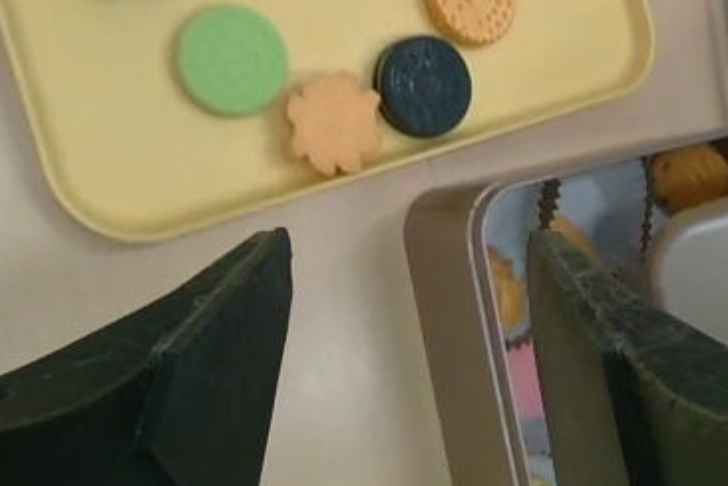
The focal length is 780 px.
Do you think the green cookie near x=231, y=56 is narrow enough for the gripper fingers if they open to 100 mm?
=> yes
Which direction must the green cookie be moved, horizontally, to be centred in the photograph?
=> right
